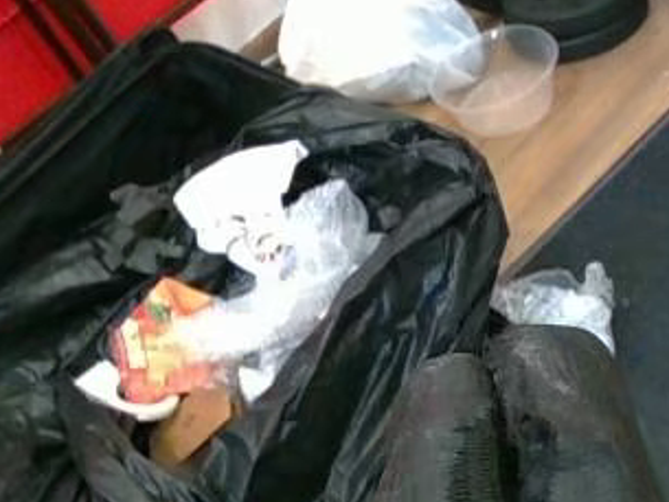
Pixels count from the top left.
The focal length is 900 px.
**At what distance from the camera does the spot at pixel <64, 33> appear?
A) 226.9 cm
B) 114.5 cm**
B) 114.5 cm

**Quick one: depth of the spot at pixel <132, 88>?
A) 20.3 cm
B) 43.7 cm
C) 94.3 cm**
C) 94.3 cm

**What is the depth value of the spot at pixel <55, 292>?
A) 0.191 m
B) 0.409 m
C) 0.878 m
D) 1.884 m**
C) 0.878 m

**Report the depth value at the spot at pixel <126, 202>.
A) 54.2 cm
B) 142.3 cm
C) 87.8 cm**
C) 87.8 cm

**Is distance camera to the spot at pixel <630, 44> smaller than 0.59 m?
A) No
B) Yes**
A) No

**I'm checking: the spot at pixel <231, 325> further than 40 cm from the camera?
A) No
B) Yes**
B) Yes

